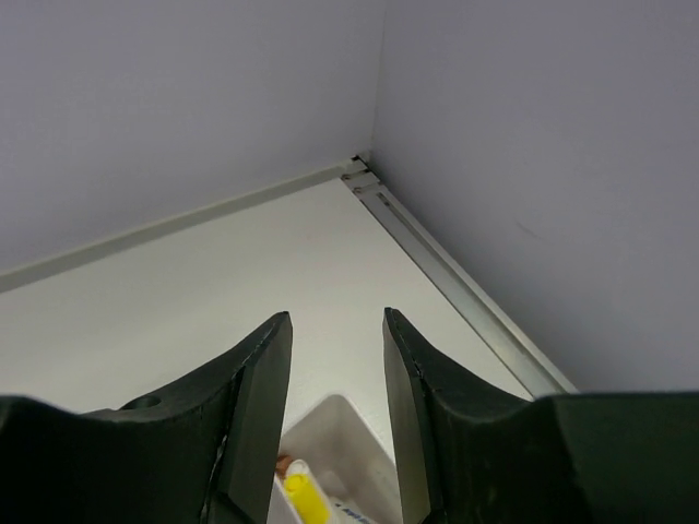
If I drew a straight line from the metal rail seen at (x=459, y=278) to the container seen at (x=352, y=419), how long would it be?
A) 28.1 cm B) 15.2 cm C) 52.0 cm
A

Which one is farther, camera-wise: the yellow-ended pen seen at (x=307, y=495) or the metal rail seen at (x=459, y=278)?
A) the yellow-ended pen B) the metal rail
B

Give the 3D distance separating the spot at (x=487, y=252) and the yellow-ended pen seen at (x=307, y=495).
A) 32.4 cm B) 111.2 cm C) 60.0 cm D) 206.1 cm
A

So how far away from us is the container seen at (x=352, y=419) in this picture?
A) 5.9 cm B) 22.4 cm C) 43.4 cm D) 11.5 cm
B

Is the spot at (x=60, y=349) at less than 20 cm from the camera?
A) No B) Yes
A

Along the viewing direction, how far away is the spot at (x=540, y=249)?
A) 130.0 cm B) 58.7 cm C) 87.4 cm D) 39.5 cm
D

